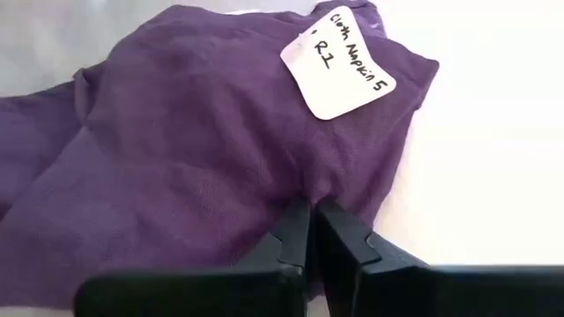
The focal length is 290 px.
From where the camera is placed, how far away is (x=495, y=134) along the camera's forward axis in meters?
0.131

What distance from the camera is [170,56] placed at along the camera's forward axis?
127 mm

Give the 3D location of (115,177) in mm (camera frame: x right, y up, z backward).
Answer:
(-68, -7, -113)

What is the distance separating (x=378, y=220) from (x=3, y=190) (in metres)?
0.154

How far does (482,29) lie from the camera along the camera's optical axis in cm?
17.0

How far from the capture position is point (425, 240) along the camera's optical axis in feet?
0.345

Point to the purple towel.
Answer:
(304, 190)

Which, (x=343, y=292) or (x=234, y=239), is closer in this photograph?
(x=343, y=292)

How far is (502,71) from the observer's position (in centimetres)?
15.3

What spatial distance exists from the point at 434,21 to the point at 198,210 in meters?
0.171

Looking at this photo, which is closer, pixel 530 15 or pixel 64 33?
pixel 64 33

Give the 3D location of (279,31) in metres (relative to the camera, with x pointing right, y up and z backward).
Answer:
(-0.004, 0.062, -0.137)

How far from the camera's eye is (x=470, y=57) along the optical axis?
0.157 meters

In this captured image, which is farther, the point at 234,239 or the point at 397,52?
the point at 397,52

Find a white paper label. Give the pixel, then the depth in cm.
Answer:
(339,61), 12.3 cm

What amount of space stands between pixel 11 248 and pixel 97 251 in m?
0.031

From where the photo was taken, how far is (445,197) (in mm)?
114

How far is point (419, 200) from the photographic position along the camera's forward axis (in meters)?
0.113

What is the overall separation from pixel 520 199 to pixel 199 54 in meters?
0.145
